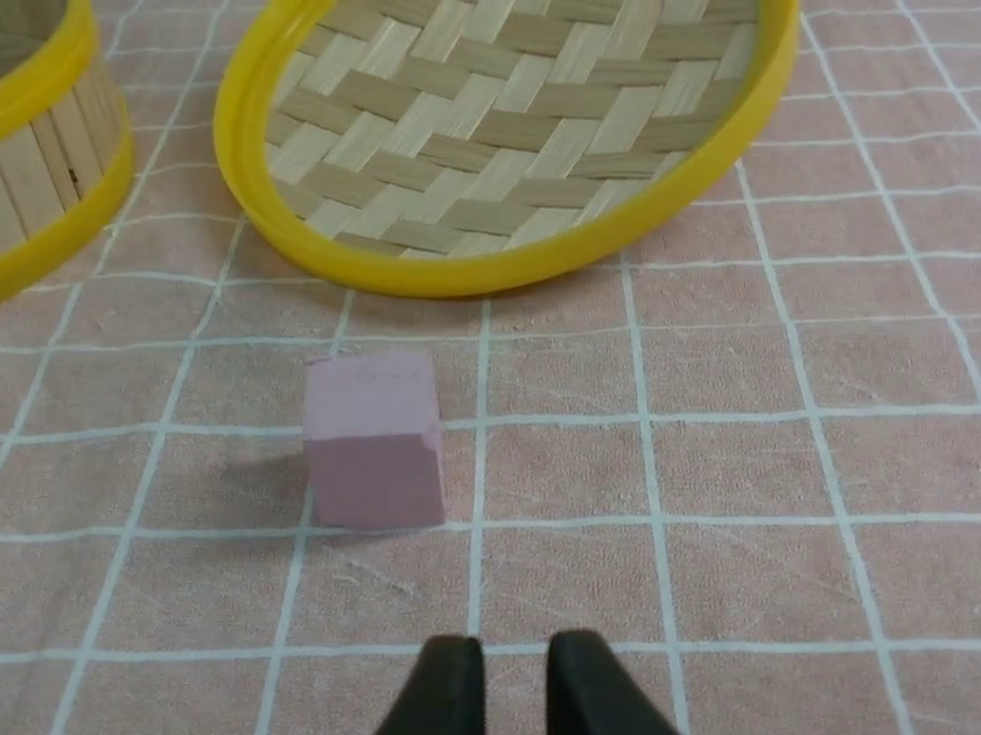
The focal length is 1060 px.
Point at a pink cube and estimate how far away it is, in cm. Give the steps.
Pixel: (375, 441)
Edges: (368, 356), (377, 529)
Span in pixels = √((377 − 368)² + (529 − 356)²) = 173 px
True span ≈ 4.6 cm
Distance = focal length × true span / span in pixels = 1060 × 4.6 / 173 = 28.2 cm
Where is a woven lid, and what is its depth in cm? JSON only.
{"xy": [483, 118], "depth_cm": 41.6}
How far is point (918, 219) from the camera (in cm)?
37.5
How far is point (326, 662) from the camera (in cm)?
25.7
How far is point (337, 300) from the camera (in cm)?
36.5
